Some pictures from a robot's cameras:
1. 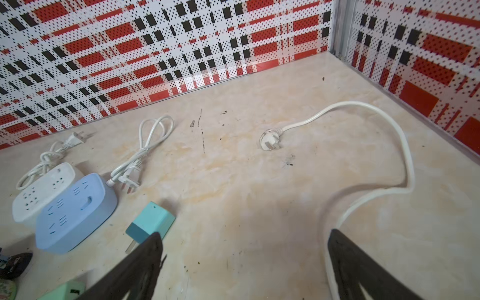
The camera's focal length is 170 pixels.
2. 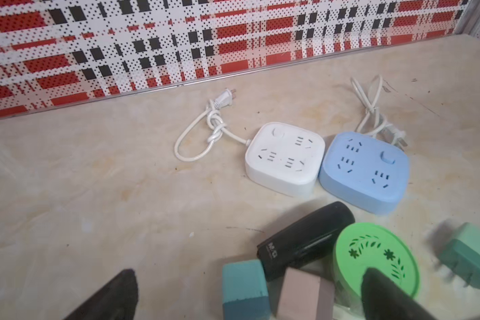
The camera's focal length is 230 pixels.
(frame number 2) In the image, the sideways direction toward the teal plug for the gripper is right.
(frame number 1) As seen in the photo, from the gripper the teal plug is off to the left.
